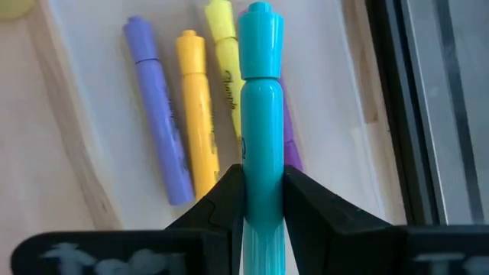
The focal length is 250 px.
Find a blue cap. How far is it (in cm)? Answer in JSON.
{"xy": [260, 23], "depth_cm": 9.0}
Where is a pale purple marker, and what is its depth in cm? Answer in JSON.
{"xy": [138, 30], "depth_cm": 15.7}
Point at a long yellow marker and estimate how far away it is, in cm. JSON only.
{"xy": [204, 160], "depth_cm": 16.9}
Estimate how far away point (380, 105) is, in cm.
20.8
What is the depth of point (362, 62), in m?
0.20
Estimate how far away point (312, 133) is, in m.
0.20
